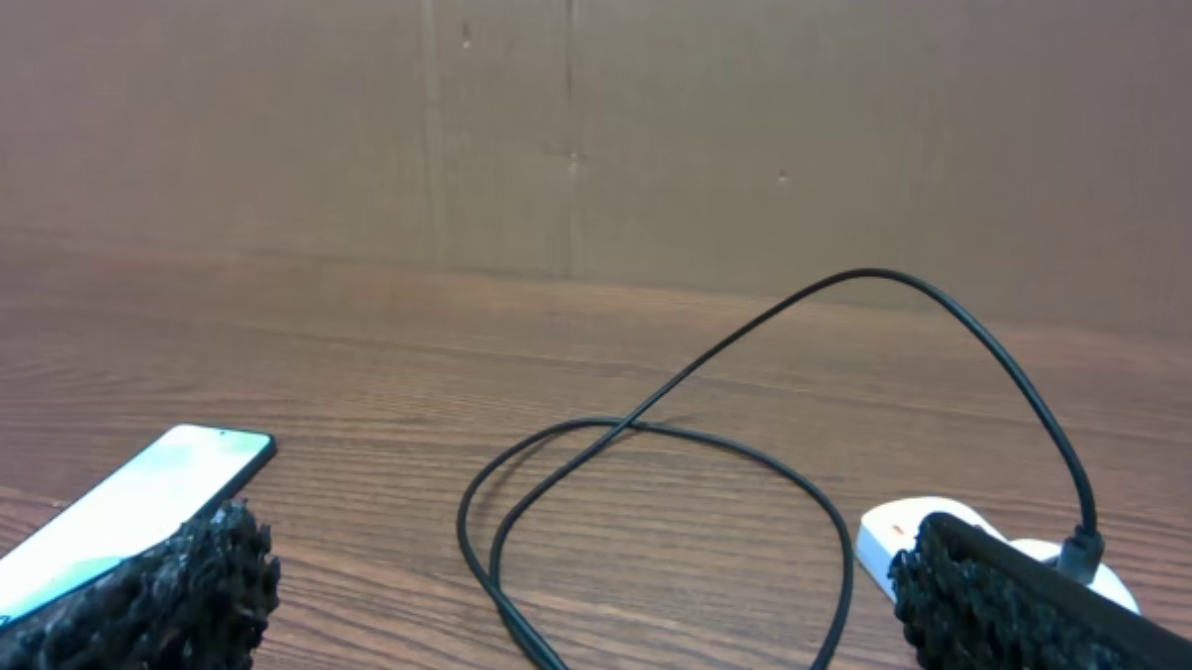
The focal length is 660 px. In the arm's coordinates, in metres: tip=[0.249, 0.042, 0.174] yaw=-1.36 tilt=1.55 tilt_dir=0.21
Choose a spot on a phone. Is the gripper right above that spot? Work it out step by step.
Phone: at (202, 461)
Where the gripper would land: below the picture
Offset right in the picture ≈ -0.236 m
Offset up in the picture ≈ 0.237 m
Picture right, in the arm's axes = (cos(yaw), sin(yaw)) = (cos(-1.36), sin(-1.36)) = (0.209, -0.978)
Picture up, in the arm's axes = (-sin(yaw), cos(yaw)) = (0.978, 0.209)
Move = offset right × picture right + offset up × picture up = -0.236 × (0.209, -0.978) + 0.237 × (0.978, 0.209) = (0.182, 0.280) m
Target = tip + move = (0.249, 0.042) + (0.182, 0.280) = (0.431, 0.322) m
Distance to move = √(0.182² + 0.280²) = 0.334 m
Lined up (within 0.02 m)? 0.334 ≥ 0.02, so no
